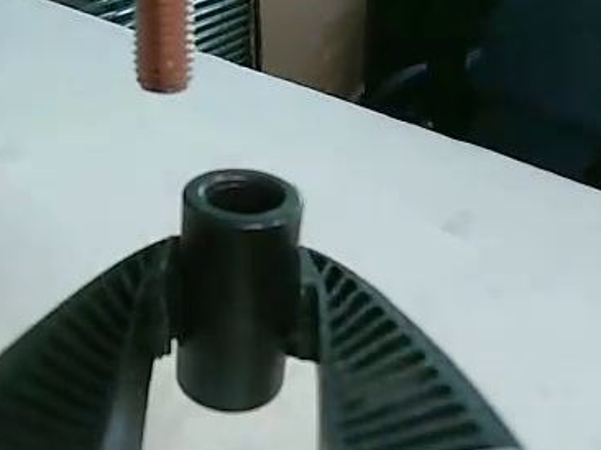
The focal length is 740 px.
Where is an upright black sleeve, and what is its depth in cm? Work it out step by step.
Pixel: (238, 293)
Endpoints: (229, 411), (242, 170)
Apparent size = √((242 - 229)² + (411 - 170)²) = 241 px
Actual size ≈ 4.1 cm
Depth = focal length × actual size / apparent size = 740 × 4.1 / 241 = 12.6 cm
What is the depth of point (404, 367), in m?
0.10
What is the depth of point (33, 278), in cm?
33.4
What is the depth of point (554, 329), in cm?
34.8
